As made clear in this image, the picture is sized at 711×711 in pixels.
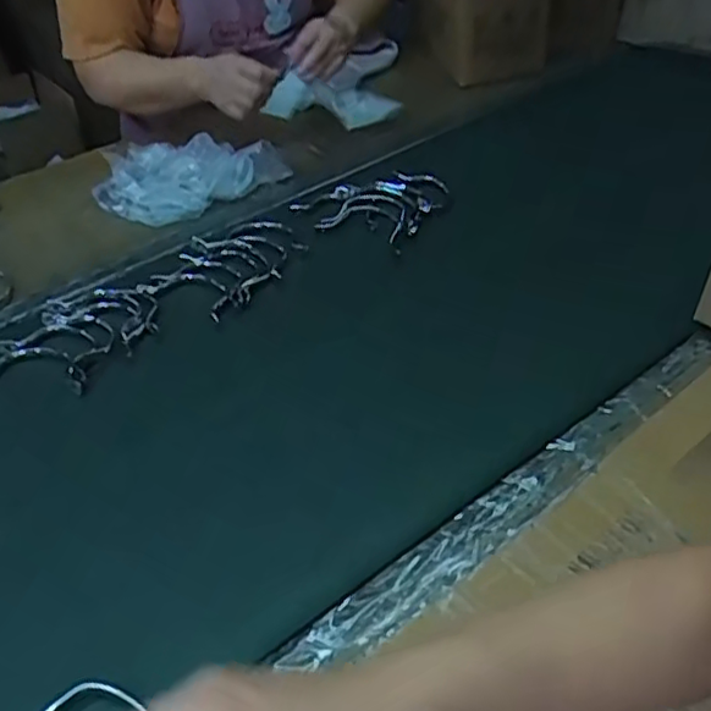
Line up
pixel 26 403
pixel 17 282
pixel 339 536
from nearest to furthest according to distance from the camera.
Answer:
pixel 339 536 → pixel 26 403 → pixel 17 282

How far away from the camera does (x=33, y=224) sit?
941mm

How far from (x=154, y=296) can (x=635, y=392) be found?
507mm

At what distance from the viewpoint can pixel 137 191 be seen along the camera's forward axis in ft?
3.12

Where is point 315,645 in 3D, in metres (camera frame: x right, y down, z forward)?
(-0.028, 0.204, 0.520)

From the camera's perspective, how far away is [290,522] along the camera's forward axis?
617 millimetres

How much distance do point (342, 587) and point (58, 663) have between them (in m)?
0.25

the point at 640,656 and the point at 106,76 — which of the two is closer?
the point at 640,656

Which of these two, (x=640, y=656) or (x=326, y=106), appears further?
(x=326, y=106)

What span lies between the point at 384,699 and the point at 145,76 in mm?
963

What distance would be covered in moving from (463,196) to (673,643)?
645 mm

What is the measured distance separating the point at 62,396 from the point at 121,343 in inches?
3.19

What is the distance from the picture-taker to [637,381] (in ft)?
2.21

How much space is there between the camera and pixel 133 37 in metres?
1.13

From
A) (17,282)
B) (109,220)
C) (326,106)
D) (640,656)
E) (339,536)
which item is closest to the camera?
(640,656)

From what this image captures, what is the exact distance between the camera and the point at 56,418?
26.81 inches

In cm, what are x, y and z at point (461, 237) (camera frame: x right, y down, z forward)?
(14.0, -15.7, 98.0)

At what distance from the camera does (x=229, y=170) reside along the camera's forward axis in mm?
945

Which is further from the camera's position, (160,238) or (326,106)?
(326,106)

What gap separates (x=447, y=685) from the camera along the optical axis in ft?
1.07

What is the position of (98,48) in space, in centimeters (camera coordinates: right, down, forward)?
(-37.6, -44.9, 107.8)

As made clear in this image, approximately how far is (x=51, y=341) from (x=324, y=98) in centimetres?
52.5

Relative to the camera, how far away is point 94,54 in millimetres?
1088
